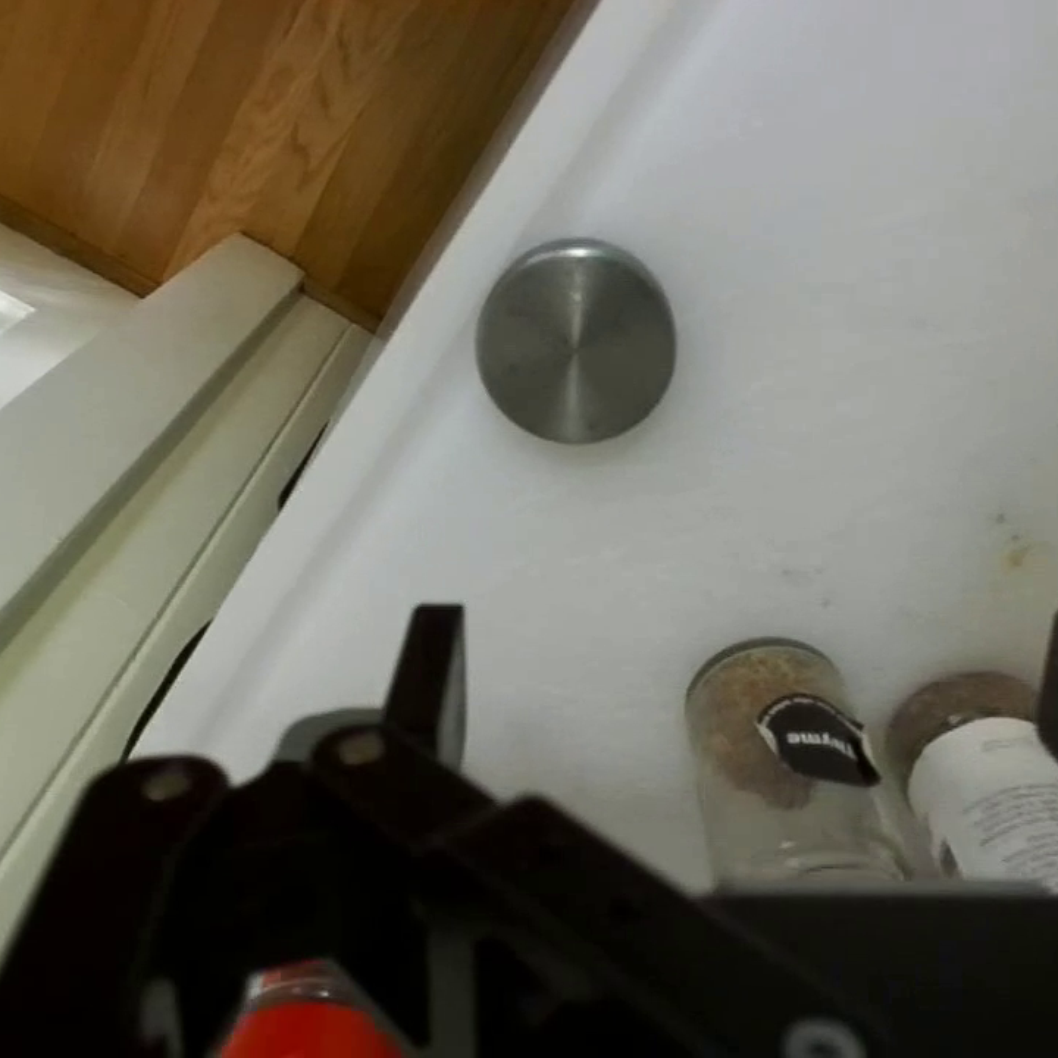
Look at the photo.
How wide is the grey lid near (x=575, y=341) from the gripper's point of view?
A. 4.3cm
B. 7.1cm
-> A
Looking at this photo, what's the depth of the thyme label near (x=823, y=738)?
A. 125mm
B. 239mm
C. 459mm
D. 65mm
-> B
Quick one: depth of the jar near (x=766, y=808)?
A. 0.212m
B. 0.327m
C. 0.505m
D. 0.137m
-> A
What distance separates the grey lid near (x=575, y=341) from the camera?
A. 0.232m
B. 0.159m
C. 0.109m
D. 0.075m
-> A
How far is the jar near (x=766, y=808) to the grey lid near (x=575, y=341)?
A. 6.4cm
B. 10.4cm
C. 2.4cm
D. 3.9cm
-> B
